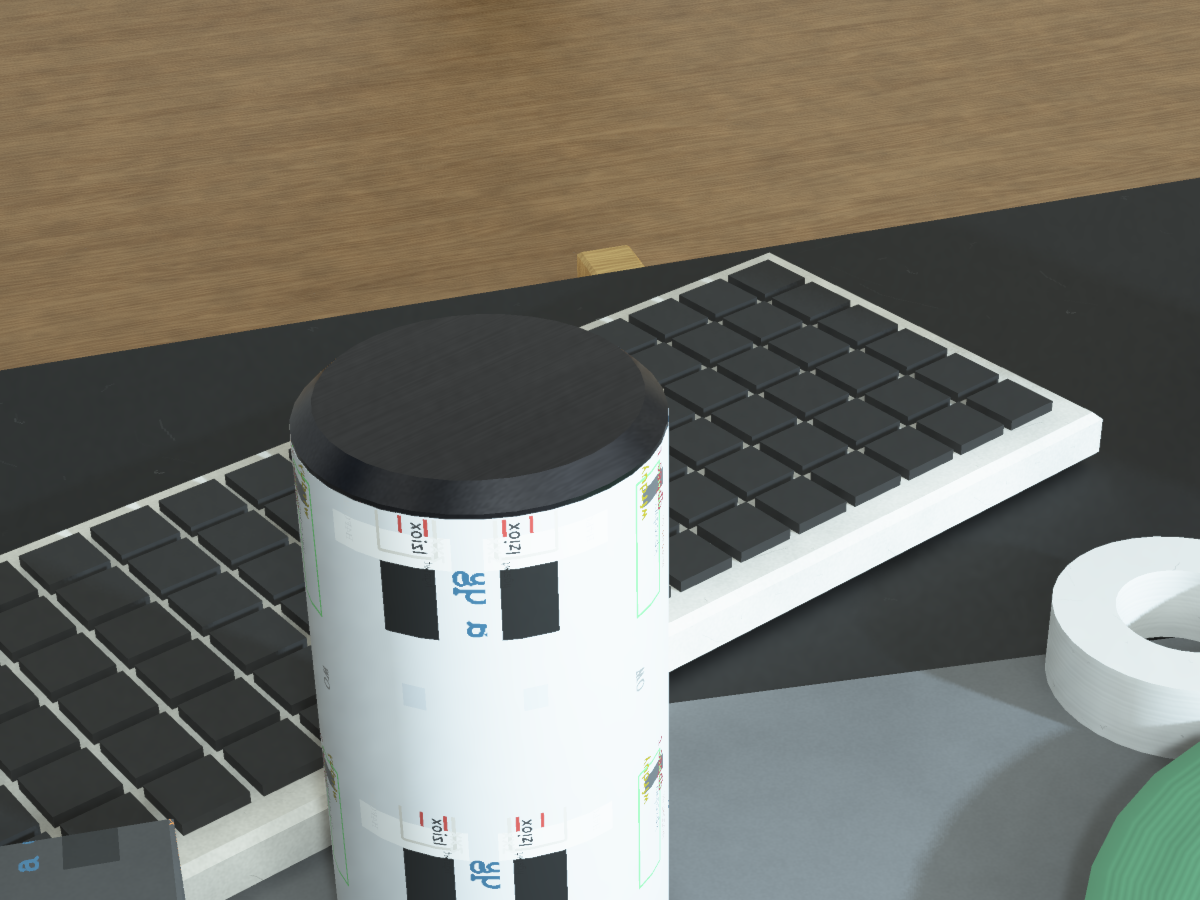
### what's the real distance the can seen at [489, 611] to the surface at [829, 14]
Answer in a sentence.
The distance is about 126 in.

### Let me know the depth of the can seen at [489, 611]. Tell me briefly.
Approximately 15 in.

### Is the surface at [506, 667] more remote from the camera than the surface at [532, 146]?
no

